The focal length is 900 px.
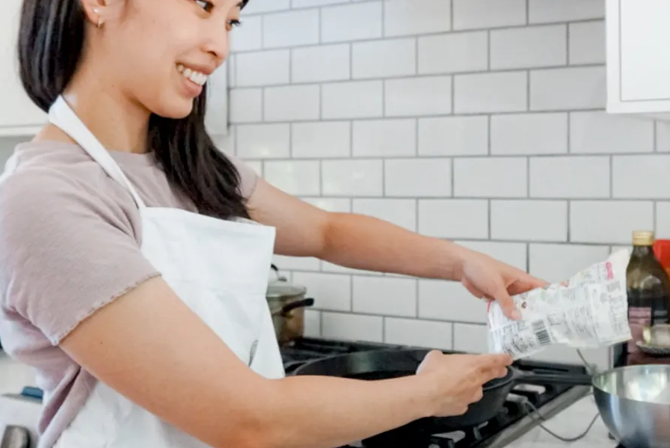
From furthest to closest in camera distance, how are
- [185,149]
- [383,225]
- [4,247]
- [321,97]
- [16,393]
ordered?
1. [321,97]
2. [16,393]
3. [383,225]
4. [185,149]
5. [4,247]

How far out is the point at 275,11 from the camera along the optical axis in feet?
7.51

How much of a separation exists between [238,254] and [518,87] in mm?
946

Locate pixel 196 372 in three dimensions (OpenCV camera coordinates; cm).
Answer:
(-14, 15, 95)

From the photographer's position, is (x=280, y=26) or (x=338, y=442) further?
(x=280, y=26)

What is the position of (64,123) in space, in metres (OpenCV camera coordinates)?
(-0.33, -0.13, 1.15)

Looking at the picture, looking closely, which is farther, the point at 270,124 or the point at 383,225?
the point at 270,124

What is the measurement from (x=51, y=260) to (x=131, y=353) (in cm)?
13

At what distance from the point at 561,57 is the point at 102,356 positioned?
1.24 metres

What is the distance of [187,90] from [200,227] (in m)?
0.18

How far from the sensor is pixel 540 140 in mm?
1894

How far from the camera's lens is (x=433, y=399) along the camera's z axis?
1.10 m

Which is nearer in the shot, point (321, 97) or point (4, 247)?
point (4, 247)

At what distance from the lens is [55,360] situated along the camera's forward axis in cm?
111

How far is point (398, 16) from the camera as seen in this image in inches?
81.8

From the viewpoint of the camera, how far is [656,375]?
1376 millimetres

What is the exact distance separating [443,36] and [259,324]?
1.03m

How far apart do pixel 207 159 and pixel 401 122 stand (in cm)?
86

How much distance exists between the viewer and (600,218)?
182 centimetres

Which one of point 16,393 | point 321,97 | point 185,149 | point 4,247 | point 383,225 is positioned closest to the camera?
point 4,247

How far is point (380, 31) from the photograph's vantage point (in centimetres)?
211

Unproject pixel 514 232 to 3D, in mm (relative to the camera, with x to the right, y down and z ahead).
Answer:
(392, 19, 1939)

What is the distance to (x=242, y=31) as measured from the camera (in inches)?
92.6
